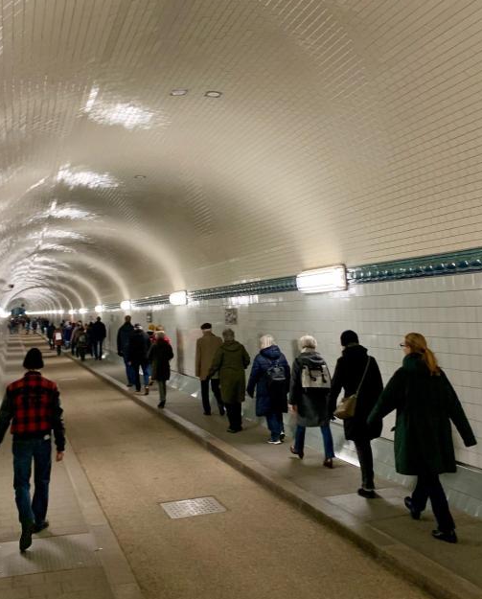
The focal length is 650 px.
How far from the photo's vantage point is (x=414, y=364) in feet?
17.9

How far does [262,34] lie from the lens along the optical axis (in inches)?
214

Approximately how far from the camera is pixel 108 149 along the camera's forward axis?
28.4ft

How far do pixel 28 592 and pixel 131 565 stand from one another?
2.99 feet

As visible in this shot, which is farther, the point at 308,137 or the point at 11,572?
the point at 308,137

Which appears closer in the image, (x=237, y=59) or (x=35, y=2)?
(x=35, y=2)

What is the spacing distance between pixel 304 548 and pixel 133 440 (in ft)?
17.3

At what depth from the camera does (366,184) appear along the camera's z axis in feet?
22.4

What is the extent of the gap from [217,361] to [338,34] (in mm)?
6070

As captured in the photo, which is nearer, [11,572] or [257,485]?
[11,572]

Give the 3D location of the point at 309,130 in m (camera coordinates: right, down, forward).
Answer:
(0.72, -1.79, 6.86)

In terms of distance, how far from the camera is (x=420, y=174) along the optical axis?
6.07 meters

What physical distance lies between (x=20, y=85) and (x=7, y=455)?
20.2ft

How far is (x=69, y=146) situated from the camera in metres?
7.90

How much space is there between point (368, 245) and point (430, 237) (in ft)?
3.89

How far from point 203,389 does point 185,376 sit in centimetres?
396

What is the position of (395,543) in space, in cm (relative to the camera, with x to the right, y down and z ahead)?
(120, 190, 521)

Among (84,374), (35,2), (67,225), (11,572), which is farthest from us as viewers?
(84,374)

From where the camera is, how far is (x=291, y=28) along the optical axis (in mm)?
5265

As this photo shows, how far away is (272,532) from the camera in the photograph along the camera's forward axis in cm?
593

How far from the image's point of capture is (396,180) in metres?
6.42

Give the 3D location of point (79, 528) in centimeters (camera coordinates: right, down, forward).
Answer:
(-146, 206, 594)

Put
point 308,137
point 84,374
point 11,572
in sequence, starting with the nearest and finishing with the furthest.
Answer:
point 11,572 → point 308,137 → point 84,374
